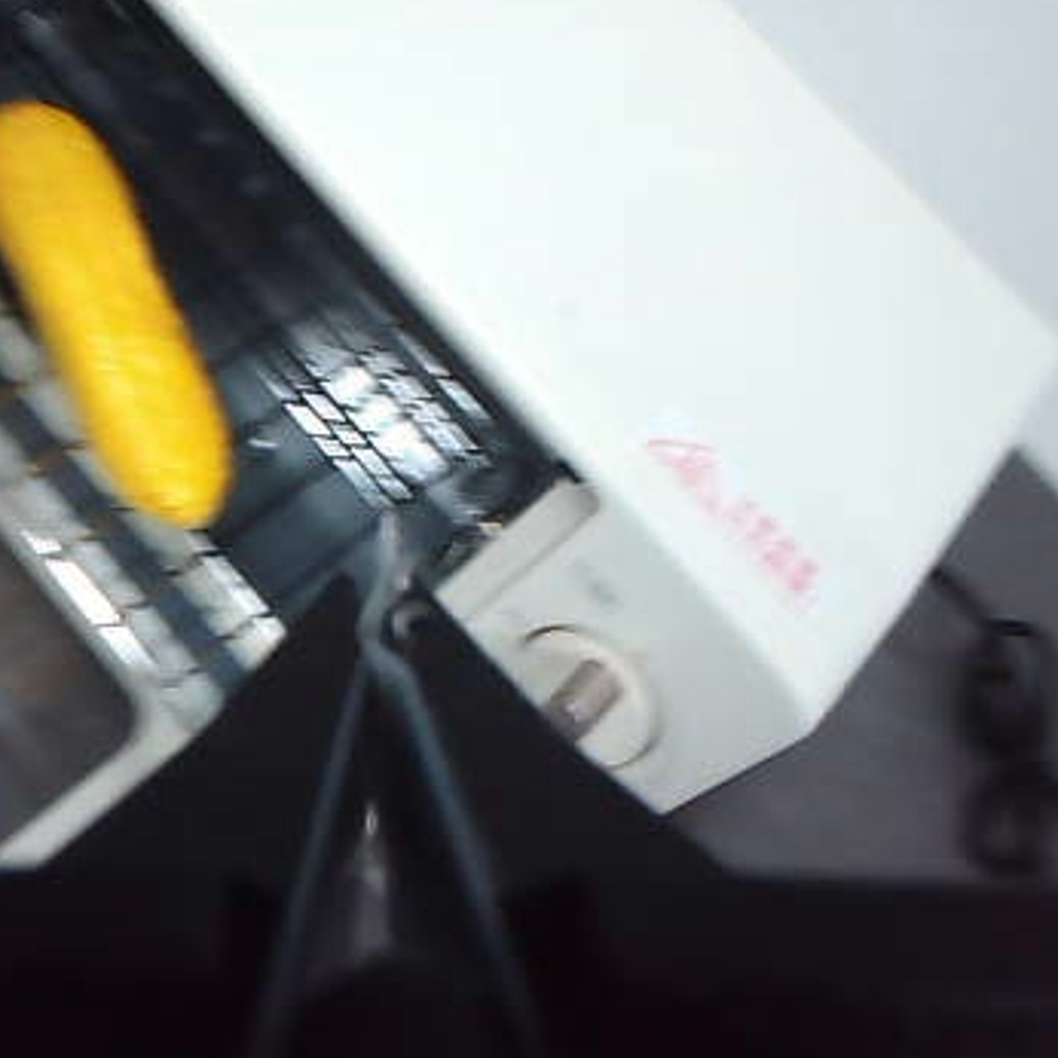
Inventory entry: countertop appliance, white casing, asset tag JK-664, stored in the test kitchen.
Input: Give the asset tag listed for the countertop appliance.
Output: The asset tag listed is JK-664.
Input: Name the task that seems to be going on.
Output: moving food in or out of a toaster oven
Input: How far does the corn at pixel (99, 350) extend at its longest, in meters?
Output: 0.131m
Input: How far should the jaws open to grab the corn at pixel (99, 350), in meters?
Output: 0.037m
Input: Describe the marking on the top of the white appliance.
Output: red, blurry lettering
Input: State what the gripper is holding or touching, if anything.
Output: The gripper doesn't appear to be holding anything.
